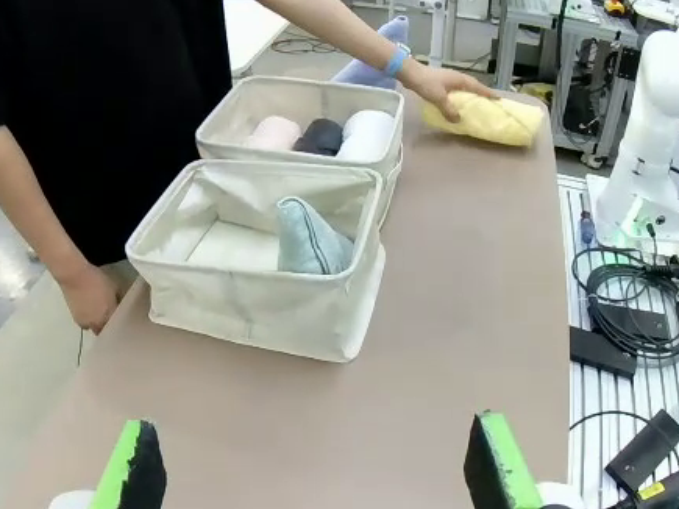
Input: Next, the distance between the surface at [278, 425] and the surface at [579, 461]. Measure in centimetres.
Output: 44cm
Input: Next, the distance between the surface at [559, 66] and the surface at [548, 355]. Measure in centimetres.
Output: 213cm
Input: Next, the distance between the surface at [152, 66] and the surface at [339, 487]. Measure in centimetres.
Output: 61cm
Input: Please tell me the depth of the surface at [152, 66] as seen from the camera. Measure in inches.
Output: 29in
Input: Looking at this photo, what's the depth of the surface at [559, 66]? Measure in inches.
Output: 94in
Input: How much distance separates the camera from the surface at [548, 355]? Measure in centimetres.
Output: 67cm
